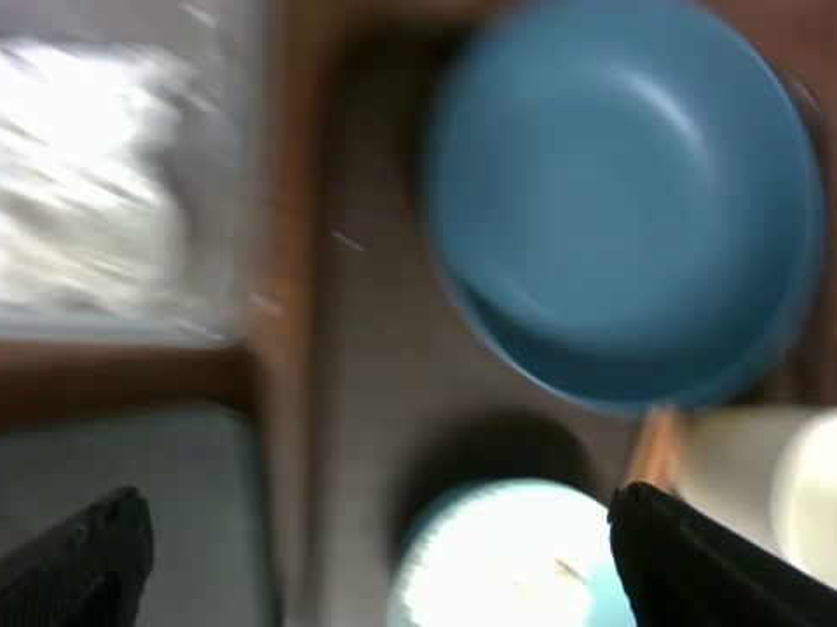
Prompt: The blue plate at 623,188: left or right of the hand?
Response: right

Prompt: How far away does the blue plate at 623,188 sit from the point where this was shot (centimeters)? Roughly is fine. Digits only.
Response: 31

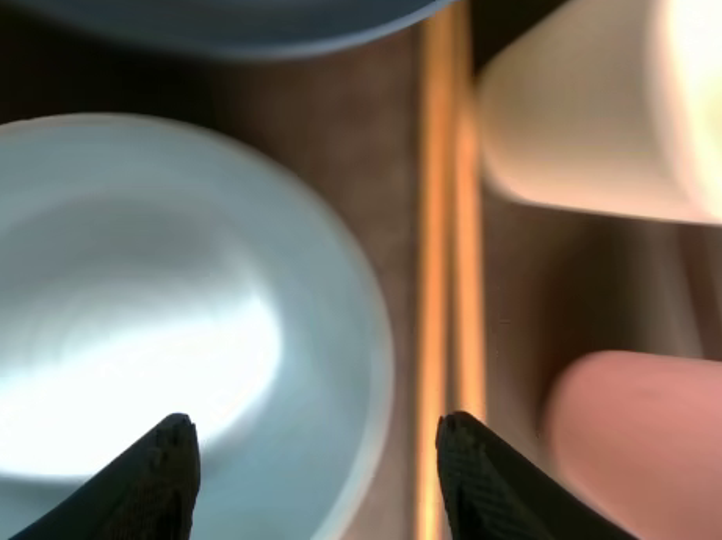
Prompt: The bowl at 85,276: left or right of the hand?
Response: left

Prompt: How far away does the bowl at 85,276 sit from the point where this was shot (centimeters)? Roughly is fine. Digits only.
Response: 14

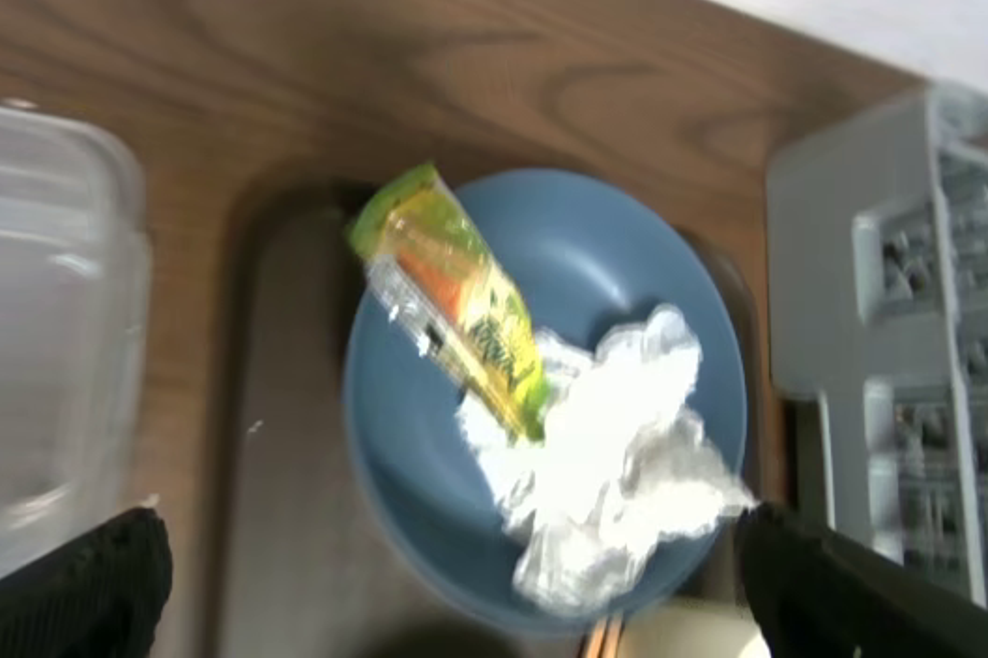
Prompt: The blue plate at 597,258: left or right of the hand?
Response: right

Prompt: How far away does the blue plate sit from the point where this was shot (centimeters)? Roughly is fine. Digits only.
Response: 32

